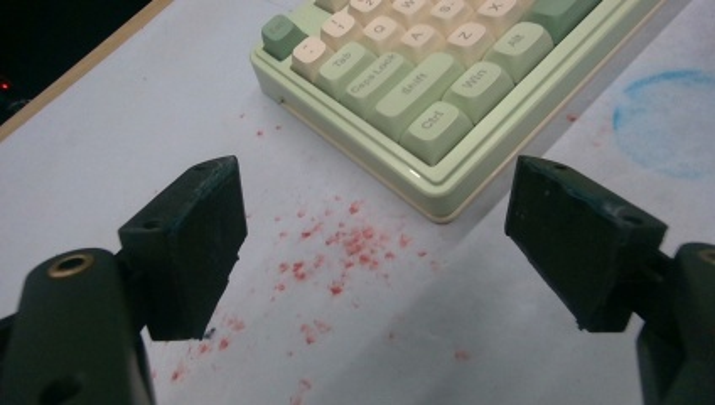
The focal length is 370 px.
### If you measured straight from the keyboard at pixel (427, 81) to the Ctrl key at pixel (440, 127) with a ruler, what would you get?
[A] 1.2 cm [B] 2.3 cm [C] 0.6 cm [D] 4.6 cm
[B]

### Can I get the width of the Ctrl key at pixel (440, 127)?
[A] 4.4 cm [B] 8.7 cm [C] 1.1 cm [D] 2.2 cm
[D]

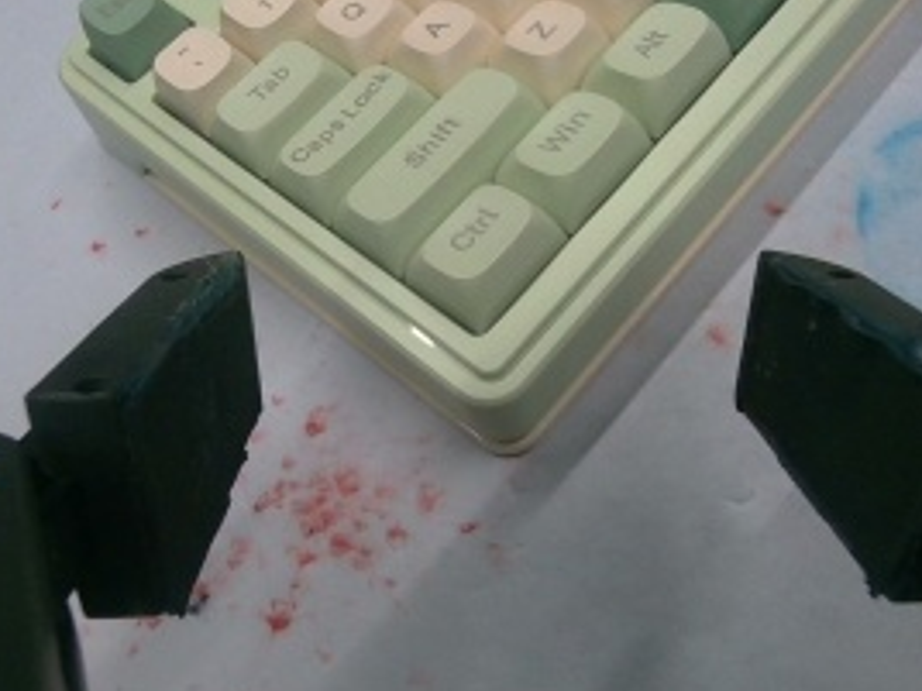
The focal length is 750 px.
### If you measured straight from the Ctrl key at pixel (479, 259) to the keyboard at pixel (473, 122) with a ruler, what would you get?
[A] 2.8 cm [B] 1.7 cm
[A]

